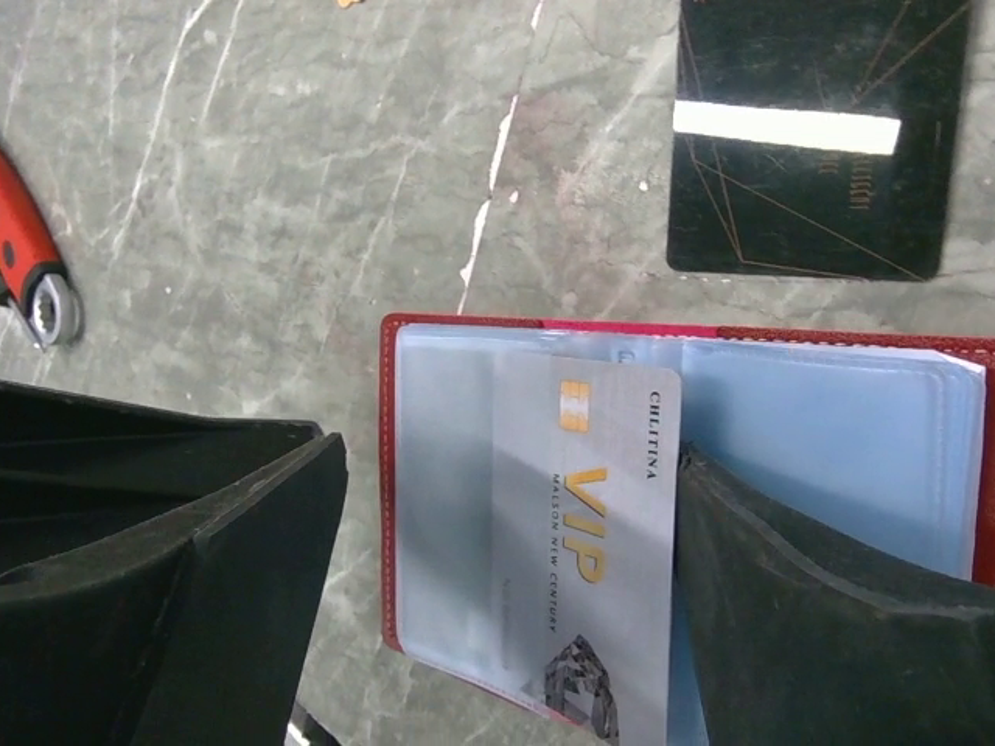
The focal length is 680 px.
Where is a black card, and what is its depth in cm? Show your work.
Location: (818, 97)
Edge pixels: (675, 129), (953, 141)
Size in pixels = √((953 - 675)² + (141 - 129)²) = 278 px
Physical size ≈ 5.3 cm
Distance = focal length × physical size / size in pixels = 680 × 5.3 / 278 = 13.0 cm
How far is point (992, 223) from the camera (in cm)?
11.9
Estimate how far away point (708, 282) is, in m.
0.149
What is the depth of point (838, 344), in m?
0.133
